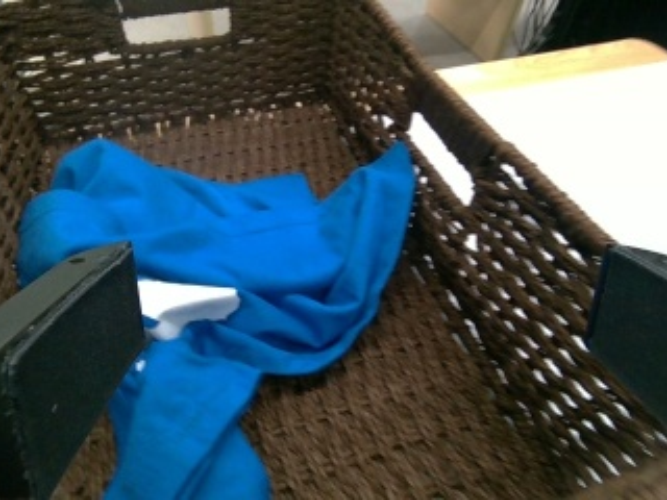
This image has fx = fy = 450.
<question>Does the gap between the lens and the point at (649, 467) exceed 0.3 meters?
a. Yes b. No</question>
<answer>b.</answer>
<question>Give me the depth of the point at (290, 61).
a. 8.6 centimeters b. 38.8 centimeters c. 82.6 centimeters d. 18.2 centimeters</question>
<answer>b.</answer>
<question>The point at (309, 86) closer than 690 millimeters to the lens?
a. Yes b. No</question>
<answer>a.</answer>
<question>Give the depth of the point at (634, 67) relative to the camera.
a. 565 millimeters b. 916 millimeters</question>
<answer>a.</answer>
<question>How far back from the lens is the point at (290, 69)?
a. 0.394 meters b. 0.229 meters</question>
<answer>a.</answer>
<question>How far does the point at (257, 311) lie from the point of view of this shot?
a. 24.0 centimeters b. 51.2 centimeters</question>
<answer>a.</answer>
